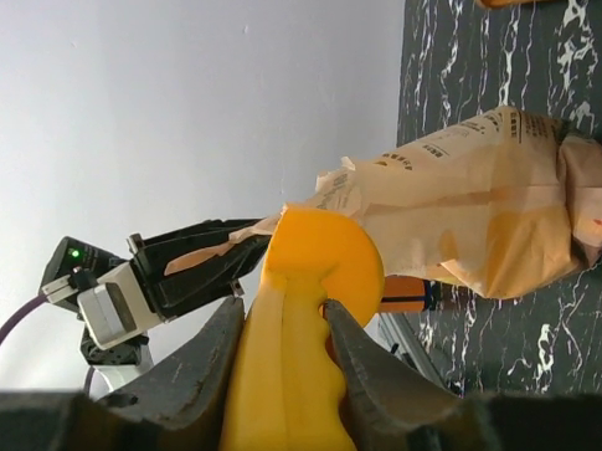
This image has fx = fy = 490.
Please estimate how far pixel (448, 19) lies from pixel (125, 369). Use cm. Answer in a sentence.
It comes to 59.4 cm.

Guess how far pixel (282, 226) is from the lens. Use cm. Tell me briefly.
Estimated at 18.4 cm.

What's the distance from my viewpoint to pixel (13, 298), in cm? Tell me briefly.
101.0 cm, roughly.

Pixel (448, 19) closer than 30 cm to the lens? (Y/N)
N

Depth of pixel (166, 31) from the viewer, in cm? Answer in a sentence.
It's 86.6 cm away.

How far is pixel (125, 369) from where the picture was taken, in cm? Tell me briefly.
Close to 52.3 cm.

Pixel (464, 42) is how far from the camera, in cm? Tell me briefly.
Looks like 60.5 cm.

